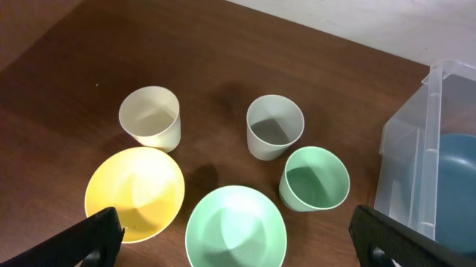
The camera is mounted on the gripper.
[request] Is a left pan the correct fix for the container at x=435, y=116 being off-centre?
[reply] no
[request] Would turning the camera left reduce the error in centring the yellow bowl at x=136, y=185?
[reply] yes
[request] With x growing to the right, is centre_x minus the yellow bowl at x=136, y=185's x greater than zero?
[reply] yes
